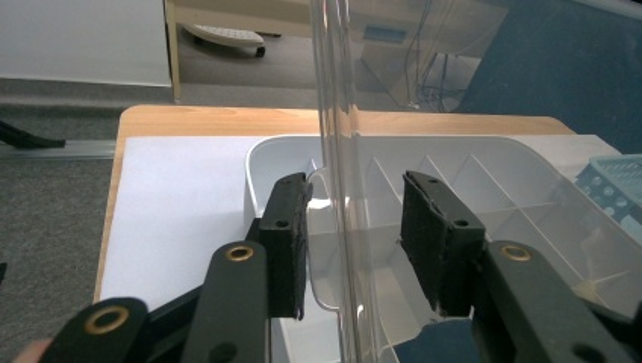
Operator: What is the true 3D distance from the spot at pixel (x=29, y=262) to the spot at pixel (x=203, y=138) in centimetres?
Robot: about 81 cm
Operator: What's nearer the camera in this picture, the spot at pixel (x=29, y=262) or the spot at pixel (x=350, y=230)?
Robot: the spot at pixel (x=350, y=230)
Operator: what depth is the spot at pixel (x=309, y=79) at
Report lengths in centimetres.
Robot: about 176 cm
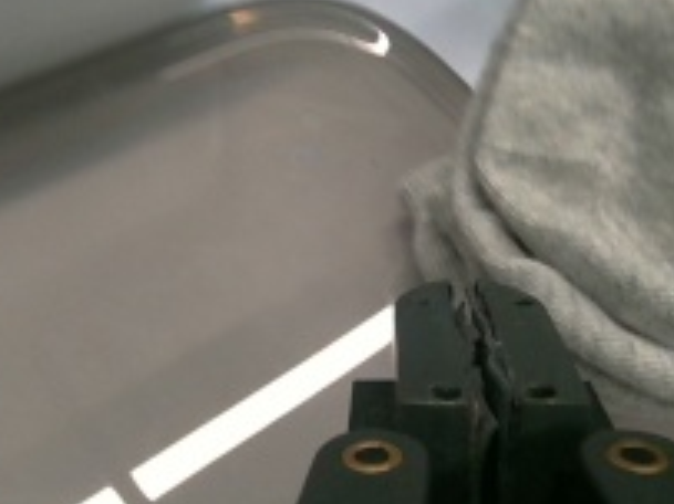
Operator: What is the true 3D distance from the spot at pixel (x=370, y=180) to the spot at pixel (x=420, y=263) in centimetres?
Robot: about 2 cm
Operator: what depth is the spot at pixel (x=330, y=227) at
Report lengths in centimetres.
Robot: about 15 cm
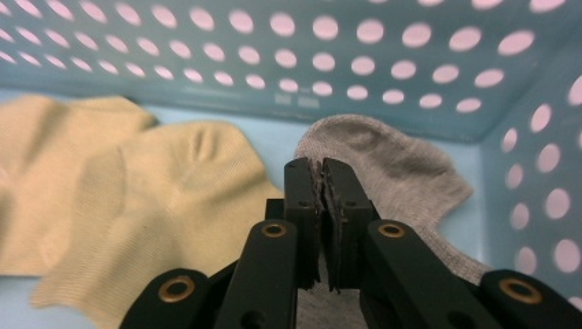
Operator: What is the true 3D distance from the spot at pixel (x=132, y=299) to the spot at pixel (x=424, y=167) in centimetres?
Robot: about 11 cm
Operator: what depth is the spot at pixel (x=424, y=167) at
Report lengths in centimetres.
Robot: about 11 cm
